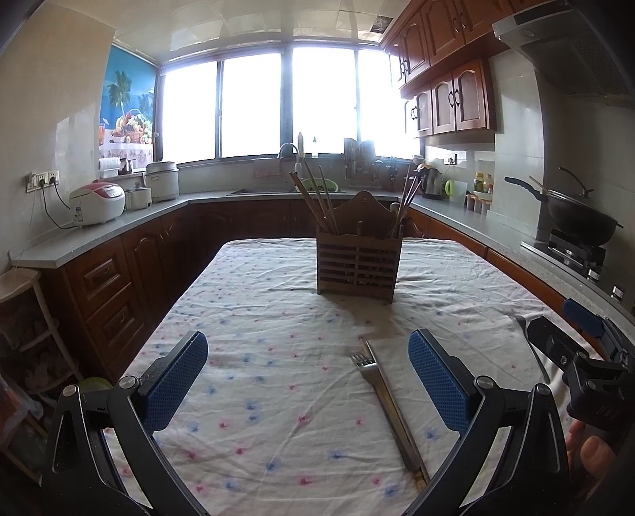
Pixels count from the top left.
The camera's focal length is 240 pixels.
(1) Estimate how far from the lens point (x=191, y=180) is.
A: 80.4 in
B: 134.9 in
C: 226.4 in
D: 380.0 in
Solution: A
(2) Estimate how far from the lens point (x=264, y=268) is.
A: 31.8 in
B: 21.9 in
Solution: B
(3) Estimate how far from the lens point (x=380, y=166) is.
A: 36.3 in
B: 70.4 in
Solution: B
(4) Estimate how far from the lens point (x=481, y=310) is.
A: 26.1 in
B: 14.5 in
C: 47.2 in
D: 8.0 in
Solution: B
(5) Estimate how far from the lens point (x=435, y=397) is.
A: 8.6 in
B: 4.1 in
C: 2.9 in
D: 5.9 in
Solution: C
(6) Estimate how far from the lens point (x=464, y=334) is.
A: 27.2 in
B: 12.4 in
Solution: B
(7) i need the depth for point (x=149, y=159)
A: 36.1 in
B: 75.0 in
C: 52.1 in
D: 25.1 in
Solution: B
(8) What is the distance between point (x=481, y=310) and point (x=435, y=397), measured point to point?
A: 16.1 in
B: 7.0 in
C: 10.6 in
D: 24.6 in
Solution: A
